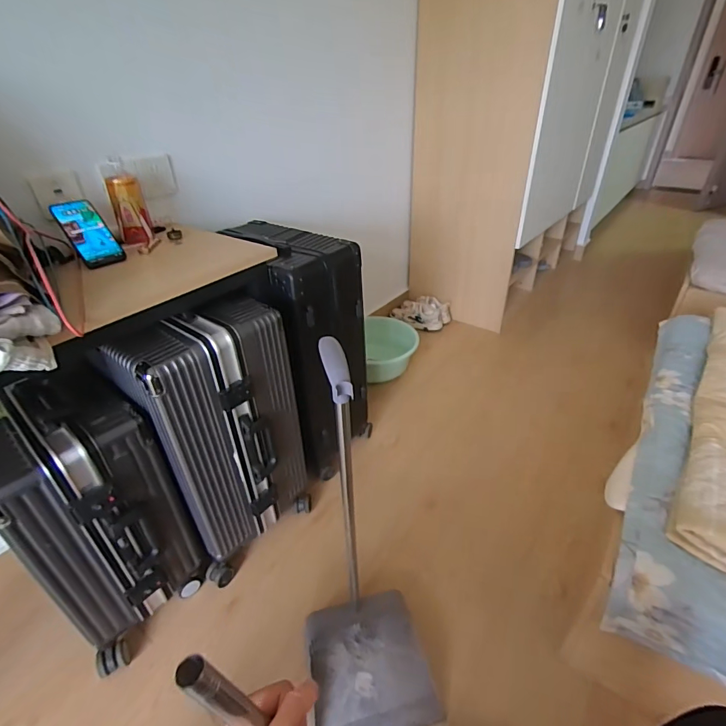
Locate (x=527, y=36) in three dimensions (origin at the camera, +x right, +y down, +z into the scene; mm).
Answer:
(549, -1089, 1377)

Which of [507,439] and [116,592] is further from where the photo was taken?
[507,439]

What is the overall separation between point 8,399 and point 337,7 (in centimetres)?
155.3

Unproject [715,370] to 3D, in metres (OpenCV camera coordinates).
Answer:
(0.872, 0.020, 1.021)

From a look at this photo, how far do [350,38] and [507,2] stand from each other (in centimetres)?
53.6

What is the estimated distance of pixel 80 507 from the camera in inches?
26.92

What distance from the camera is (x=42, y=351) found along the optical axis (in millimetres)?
556

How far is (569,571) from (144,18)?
1.71 m

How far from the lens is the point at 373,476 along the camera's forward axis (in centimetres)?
125.2

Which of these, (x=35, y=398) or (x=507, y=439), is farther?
(x=507, y=439)

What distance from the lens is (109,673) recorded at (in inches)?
33.06

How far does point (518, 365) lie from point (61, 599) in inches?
67.11

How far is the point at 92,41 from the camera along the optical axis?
91.2 centimetres

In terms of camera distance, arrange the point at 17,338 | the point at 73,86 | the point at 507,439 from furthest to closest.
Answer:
the point at 507,439 > the point at 73,86 > the point at 17,338

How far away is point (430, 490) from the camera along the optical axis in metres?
1.26

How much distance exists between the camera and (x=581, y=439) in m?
1.40

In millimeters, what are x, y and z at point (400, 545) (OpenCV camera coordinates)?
(98, 481, 1087)

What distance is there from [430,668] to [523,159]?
1.64m

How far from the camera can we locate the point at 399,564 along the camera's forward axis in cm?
104.3

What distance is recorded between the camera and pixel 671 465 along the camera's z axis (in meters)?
0.82

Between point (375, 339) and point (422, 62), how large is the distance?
109.0cm

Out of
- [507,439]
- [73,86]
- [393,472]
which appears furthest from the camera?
[507,439]

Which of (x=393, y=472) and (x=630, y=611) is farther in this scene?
(x=393, y=472)
